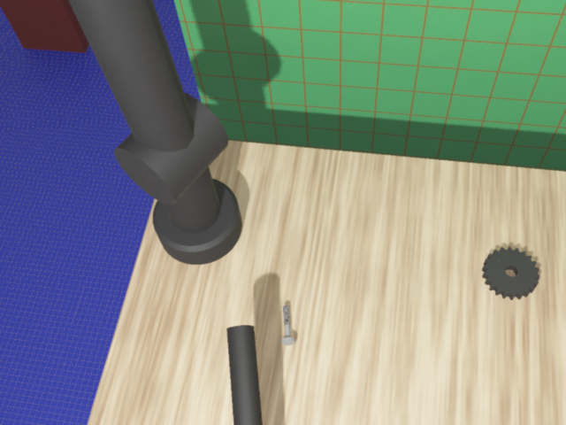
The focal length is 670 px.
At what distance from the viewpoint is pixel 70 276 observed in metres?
1.644

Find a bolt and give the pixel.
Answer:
(286, 325)

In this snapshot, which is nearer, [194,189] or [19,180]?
[194,189]

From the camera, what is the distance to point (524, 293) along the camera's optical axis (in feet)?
1.942

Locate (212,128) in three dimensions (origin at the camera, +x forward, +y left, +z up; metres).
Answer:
(0.524, 0.055, 0.065)

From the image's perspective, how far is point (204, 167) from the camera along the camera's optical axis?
0.536 metres

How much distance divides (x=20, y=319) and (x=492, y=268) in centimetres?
129.9

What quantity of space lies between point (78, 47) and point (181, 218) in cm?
158.1

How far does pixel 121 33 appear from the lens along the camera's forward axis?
405mm

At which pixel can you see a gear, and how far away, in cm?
[508,282], 59.5 cm

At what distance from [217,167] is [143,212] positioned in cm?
107.6

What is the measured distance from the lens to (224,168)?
68.8cm

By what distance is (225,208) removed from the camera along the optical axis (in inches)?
24.52

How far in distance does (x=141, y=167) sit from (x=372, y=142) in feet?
1.372

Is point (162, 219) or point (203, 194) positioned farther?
point (162, 219)

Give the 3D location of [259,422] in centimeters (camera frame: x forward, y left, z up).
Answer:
(50.1, 1.8, -15.7)

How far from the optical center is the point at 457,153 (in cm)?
85.3

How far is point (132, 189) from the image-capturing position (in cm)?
176.1

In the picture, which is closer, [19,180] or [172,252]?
[172,252]
